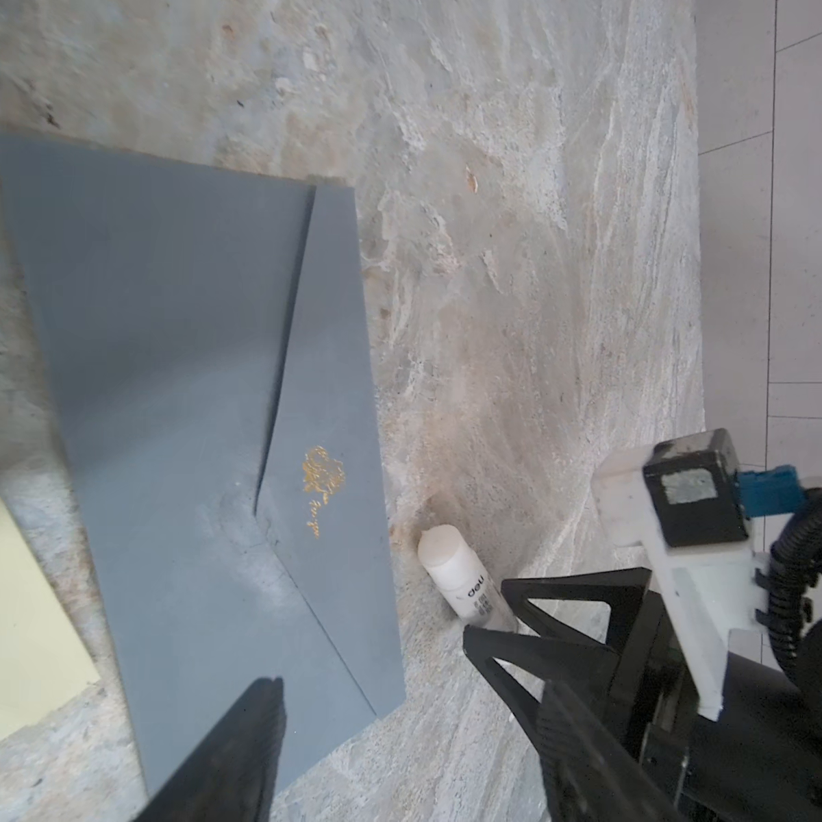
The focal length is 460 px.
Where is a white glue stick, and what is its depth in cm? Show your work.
Pixel: (462, 576)
Edges: (444, 599), (486, 568)
Size in the image = sqrt((486 - 444)^2 + (599 - 568)^2) = 52 px
Real size ≈ 2.6 cm
Depth = focal length * real size / size in the image = 460 * 2.6 / 52 = 23.0 cm
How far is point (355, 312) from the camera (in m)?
0.19
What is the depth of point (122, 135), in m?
0.14
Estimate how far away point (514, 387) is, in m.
0.28
